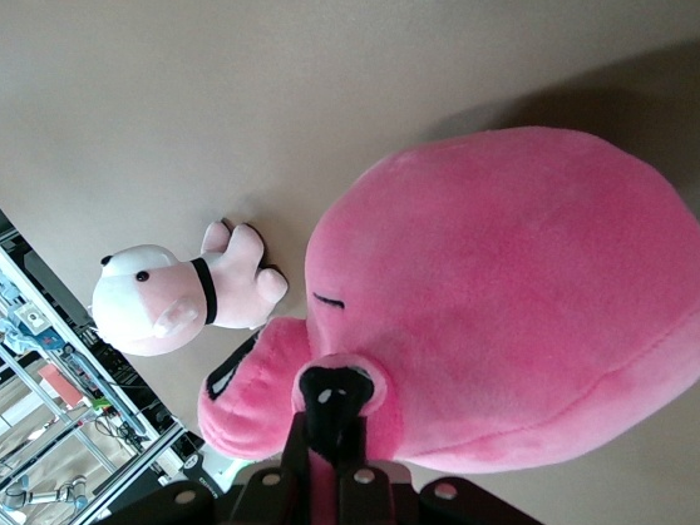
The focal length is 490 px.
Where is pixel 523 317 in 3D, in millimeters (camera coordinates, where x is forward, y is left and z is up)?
(163, -59, -19)

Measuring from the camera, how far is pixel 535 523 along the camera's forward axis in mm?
97

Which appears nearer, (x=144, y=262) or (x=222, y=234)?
(x=144, y=262)

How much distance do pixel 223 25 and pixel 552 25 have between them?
248 mm

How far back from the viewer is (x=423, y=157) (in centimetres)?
21.3

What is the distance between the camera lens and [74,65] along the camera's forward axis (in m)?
0.571

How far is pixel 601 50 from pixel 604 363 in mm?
146

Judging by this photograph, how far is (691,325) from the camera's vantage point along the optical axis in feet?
0.528

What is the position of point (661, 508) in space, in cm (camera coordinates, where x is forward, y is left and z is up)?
(37.8, -24.9, -19.6)

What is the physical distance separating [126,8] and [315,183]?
237mm

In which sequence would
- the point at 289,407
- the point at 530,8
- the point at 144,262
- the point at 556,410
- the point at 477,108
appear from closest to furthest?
1. the point at 556,410
2. the point at 289,407
3. the point at 530,8
4. the point at 477,108
5. the point at 144,262

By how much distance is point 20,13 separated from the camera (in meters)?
0.579

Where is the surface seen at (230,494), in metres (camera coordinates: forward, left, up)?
(0.119, 0.029, -0.057)

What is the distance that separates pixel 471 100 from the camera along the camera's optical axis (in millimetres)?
273

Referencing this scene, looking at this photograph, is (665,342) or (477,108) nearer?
(665,342)

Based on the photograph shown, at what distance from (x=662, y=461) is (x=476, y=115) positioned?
11.34 inches

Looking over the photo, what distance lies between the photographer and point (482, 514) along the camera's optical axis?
100 mm

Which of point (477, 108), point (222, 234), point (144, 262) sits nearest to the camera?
point (477, 108)

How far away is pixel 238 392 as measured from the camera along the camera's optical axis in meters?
0.187

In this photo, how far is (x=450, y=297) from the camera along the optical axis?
0.169m

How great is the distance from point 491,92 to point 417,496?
0.219 meters

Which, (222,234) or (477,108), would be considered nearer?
(477,108)

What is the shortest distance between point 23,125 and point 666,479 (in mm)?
1016
